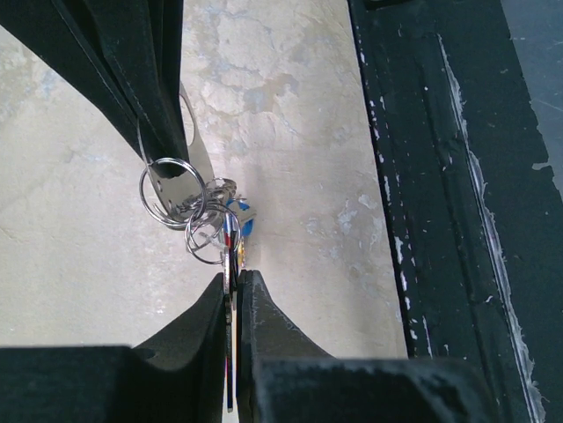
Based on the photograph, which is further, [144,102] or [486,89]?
[486,89]

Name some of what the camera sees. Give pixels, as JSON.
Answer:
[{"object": "keyring", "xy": [191, 179]}]

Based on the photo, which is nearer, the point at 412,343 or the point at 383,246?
the point at 412,343

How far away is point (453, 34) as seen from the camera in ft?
0.997

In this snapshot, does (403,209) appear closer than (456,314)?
No

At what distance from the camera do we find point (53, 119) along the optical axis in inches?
13.12

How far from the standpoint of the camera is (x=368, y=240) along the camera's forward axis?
27.5 cm

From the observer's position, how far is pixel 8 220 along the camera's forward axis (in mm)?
310

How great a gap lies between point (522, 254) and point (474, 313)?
0.050 metres

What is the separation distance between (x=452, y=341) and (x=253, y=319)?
20.2 cm

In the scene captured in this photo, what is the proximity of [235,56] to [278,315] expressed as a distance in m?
0.285

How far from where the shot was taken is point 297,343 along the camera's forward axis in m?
0.080

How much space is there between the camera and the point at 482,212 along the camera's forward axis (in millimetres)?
265

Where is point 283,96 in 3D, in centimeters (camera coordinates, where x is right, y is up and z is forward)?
(0.1, 9.5, 31.4)

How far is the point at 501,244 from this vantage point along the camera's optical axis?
0.258m

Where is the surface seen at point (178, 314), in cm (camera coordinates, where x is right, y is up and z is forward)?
(-7.7, -7.6, 27.4)

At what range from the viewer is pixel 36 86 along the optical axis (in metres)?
0.346

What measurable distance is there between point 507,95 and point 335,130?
0.413ft
